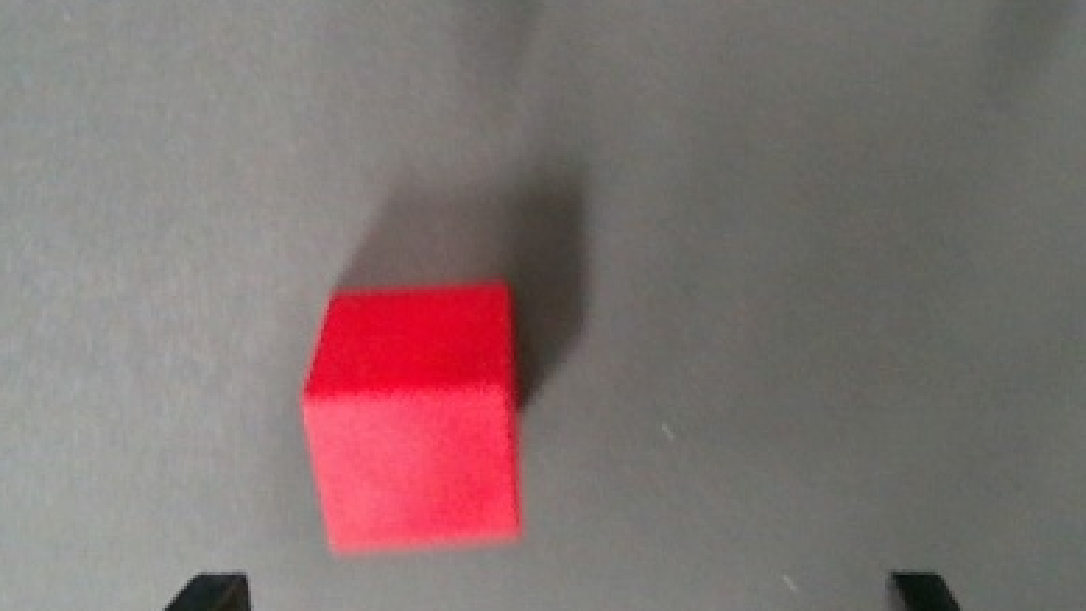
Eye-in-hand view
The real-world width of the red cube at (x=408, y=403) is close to 1.4 in.
